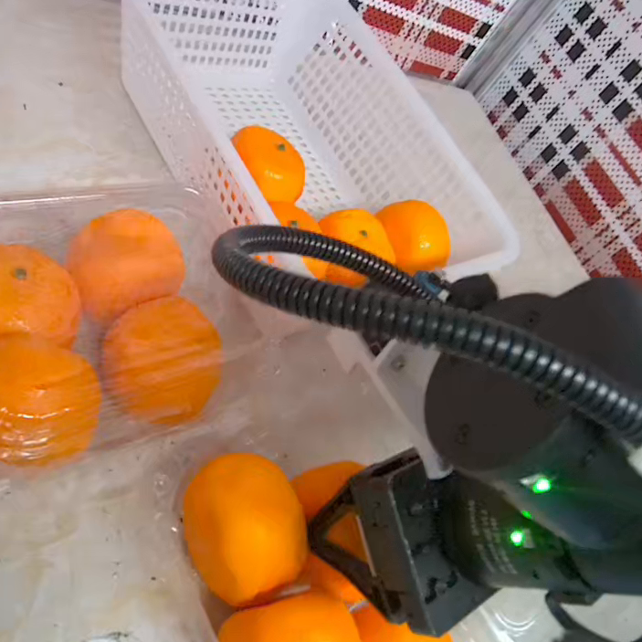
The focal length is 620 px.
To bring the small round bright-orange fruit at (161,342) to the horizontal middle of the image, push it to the right.
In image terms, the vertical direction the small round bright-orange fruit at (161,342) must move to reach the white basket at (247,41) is up.
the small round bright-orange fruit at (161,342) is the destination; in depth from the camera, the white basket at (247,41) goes closer
